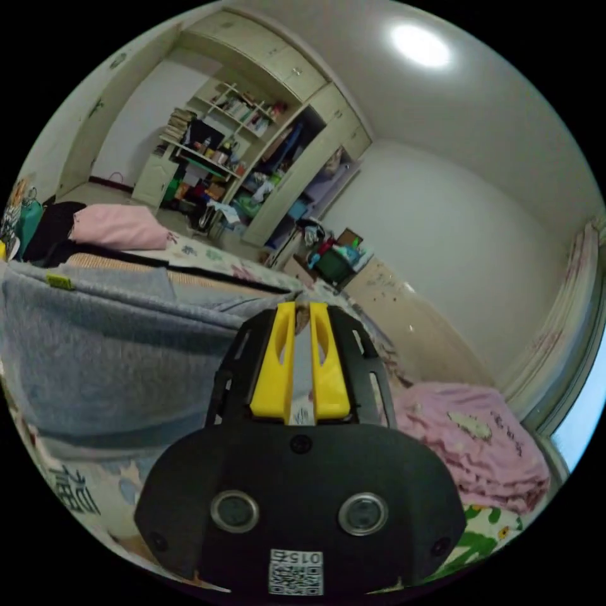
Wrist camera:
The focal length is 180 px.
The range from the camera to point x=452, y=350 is 2.07m.
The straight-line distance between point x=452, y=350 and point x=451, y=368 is 0.27m.
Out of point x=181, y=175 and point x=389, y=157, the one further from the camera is point x=389, y=157.
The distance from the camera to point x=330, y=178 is 3.50m.
